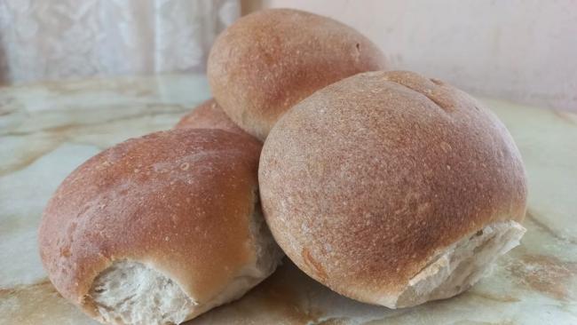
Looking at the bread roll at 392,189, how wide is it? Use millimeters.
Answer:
100
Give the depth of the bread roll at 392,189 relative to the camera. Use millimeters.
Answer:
321
